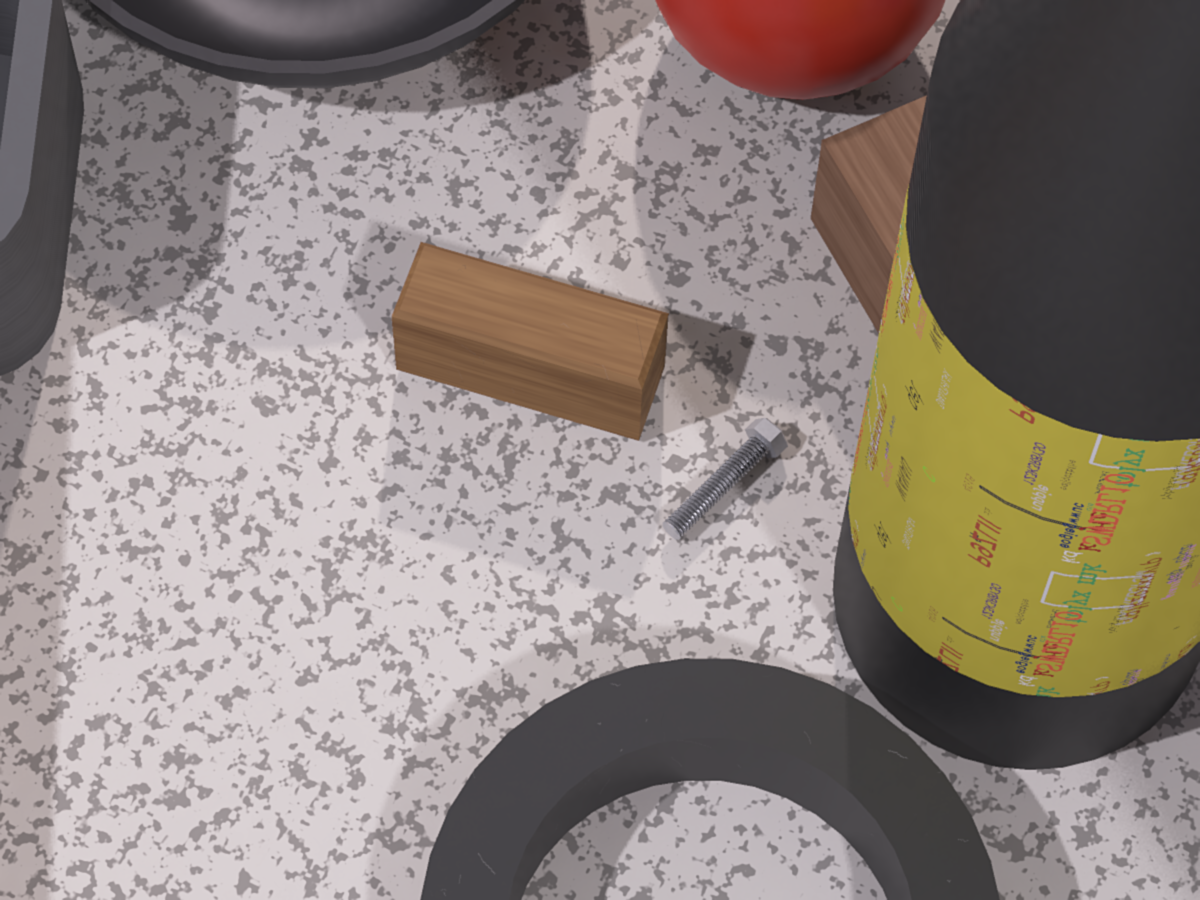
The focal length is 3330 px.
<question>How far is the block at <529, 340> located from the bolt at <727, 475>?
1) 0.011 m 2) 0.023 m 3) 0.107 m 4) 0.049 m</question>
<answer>4) 0.049 m</answer>
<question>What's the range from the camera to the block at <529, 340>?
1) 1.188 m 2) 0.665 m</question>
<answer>2) 0.665 m</answer>
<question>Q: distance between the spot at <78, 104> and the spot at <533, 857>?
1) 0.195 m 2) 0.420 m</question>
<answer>1) 0.195 m</answer>
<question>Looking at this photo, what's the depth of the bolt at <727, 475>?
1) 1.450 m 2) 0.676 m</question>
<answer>2) 0.676 m</answer>
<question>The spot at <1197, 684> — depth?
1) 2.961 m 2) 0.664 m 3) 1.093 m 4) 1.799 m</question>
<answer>2) 0.664 m</answer>
